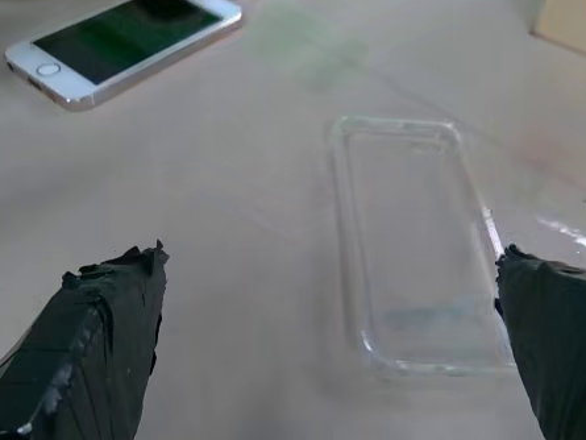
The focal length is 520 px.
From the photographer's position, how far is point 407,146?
236mm

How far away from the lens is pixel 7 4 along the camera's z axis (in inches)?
10.91

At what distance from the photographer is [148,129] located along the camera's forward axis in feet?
0.741

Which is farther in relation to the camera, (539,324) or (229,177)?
(229,177)

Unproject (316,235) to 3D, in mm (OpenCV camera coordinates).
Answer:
(9, 6, 196)

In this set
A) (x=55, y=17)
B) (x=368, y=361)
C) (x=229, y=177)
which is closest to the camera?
(x=368, y=361)

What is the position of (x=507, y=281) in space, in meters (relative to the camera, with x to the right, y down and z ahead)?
(0.041, 0.012, 0.099)

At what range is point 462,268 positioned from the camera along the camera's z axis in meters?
0.192

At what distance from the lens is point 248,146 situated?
22.5 centimetres

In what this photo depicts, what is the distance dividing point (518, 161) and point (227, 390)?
6.65 inches

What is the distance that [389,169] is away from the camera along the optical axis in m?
0.225

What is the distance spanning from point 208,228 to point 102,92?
0.091 meters

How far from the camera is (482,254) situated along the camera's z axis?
198 mm

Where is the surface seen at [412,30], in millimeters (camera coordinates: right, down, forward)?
(71, -112, 310)

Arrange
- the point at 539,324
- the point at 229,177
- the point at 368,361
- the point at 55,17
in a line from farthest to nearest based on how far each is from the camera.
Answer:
the point at 55,17 > the point at 229,177 > the point at 368,361 > the point at 539,324

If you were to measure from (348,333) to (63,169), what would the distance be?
0.422 ft

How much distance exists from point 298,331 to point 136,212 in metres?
0.076

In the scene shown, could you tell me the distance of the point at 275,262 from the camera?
0.185 meters

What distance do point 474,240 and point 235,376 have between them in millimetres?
107

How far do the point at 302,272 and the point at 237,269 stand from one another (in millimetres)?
23

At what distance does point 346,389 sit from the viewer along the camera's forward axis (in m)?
0.156

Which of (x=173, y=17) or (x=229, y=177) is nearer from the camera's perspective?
(x=229, y=177)

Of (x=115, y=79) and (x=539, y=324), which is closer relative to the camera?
(x=539, y=324)
